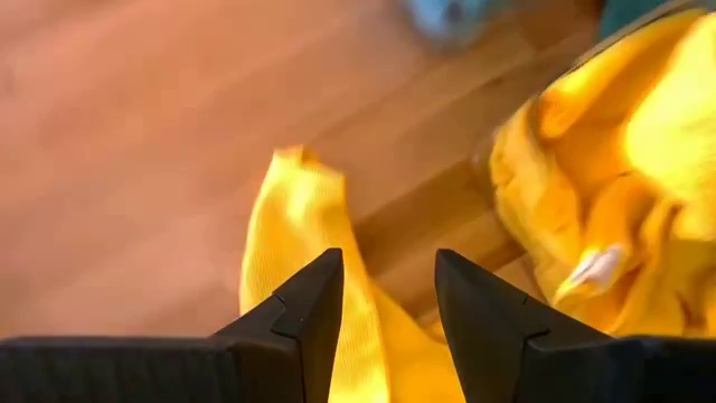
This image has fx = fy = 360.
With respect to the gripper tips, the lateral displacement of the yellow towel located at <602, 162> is 0.112 m right.
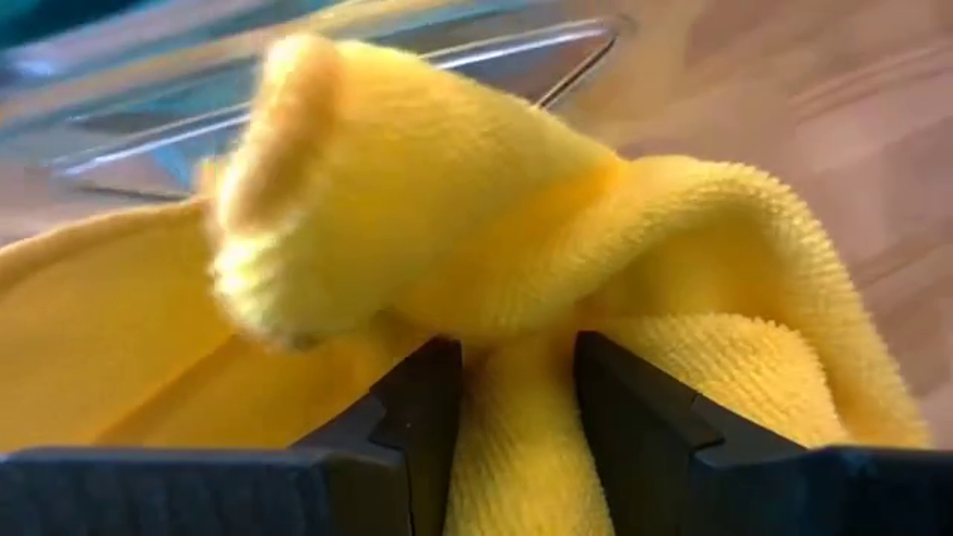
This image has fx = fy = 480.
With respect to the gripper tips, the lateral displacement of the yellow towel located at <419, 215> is 0.021 m left.
